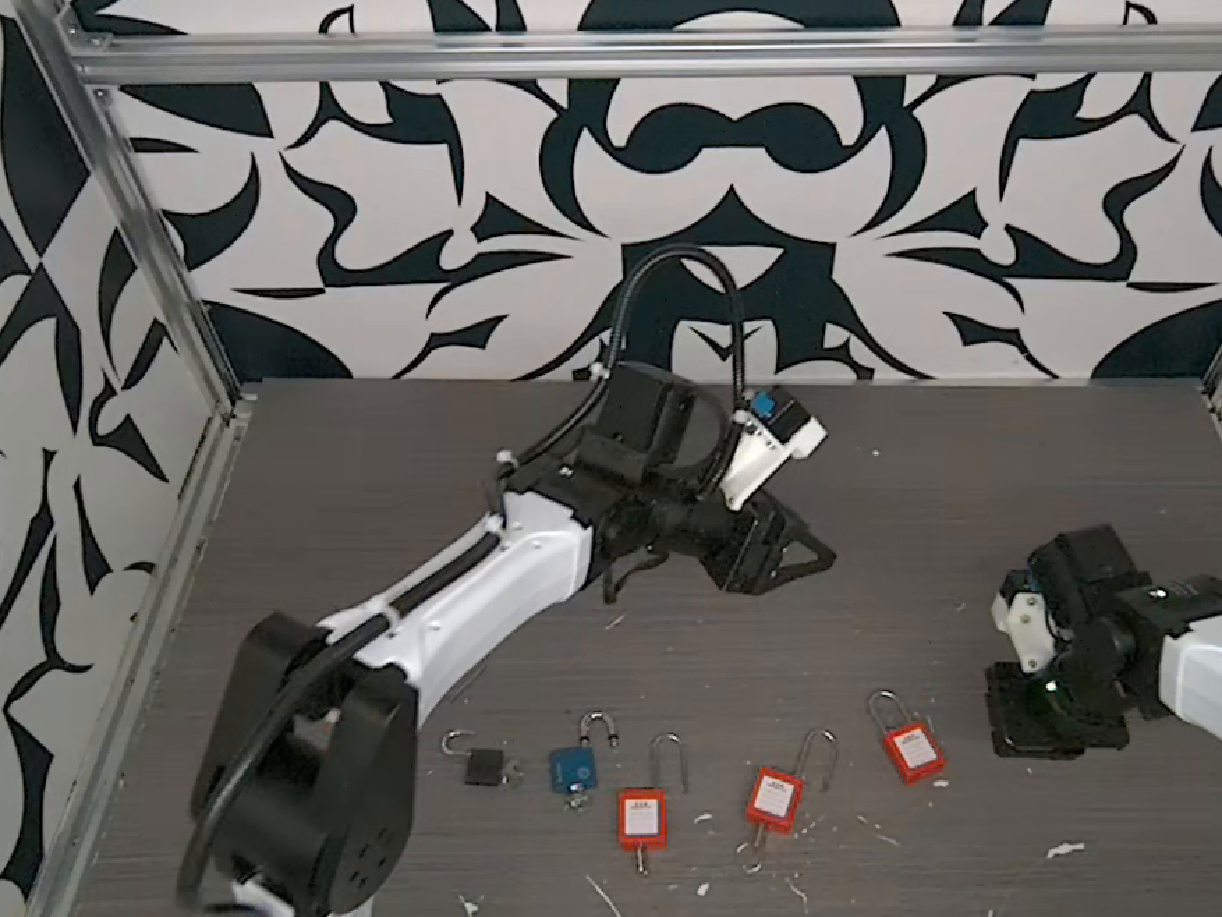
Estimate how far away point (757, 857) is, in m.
0.885
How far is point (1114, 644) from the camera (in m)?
0.644
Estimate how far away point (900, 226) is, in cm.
112.9
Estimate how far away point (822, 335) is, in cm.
124.2
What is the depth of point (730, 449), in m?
0.756
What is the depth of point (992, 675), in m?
0.804
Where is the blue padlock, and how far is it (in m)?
(578, 767), 0.927 m
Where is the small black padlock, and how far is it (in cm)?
(478, 765), 94.0 cm
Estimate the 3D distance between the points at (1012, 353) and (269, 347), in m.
0.883
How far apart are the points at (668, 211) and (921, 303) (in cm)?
31.5
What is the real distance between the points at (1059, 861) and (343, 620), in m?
0.650
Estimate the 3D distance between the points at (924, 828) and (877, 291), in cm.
59.5
